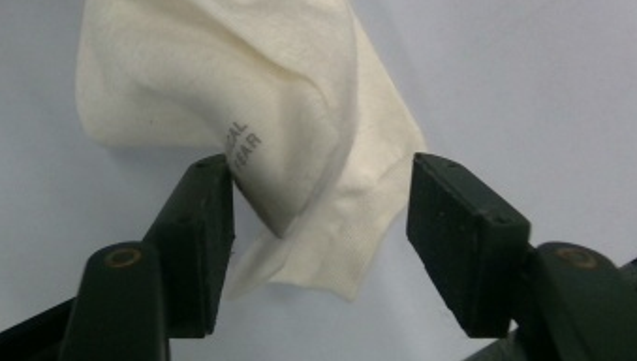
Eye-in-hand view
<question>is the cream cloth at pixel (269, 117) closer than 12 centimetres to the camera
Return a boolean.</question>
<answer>True</answer>
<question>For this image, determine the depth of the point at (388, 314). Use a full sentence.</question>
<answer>The camera is separated from the point at (388, 314) by 17.8 centimetres.</answer>
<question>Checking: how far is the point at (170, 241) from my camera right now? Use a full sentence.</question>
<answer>By my estimate, the point at (170, 241) is 7.1 centimetres from the camera.</answer>
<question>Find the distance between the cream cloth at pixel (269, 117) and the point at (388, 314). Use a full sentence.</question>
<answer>A string stretched from the cream cloth at pixel (269, 117) to the point at (388, 314) would measure 12.1 centimetres.</answer>
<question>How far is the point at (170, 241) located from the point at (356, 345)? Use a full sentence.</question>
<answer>In the real scene, the point at (170, 241) and the point at (356, 345) are separated by 13.0 centimetres, point to point.</answer>
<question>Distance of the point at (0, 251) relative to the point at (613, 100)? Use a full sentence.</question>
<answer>The Euclidean distance from the point at (613, 100) to the point at (0, 251) measures 24.5 centimetres.</answer>
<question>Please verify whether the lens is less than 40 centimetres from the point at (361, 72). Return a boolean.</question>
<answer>True</answer>
